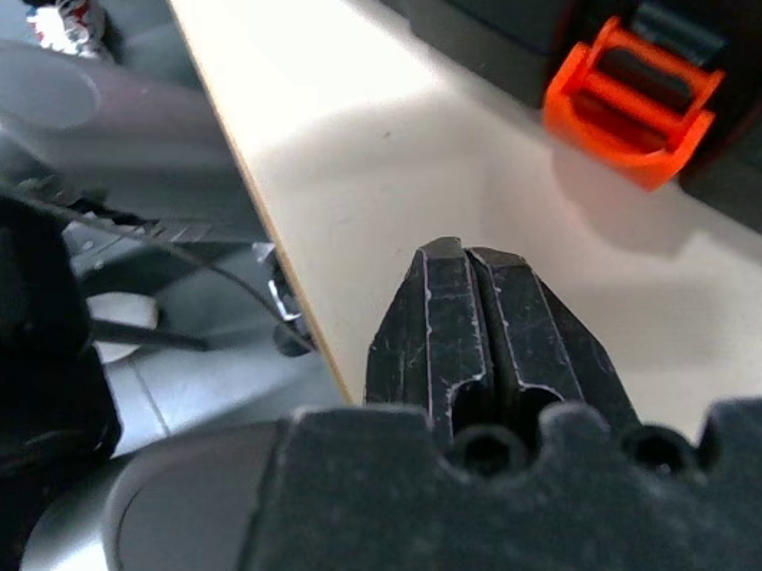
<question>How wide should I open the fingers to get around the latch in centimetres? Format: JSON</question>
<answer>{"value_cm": 2.9}</answer>
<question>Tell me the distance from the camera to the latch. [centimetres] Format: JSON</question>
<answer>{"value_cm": 10.8}</answer>
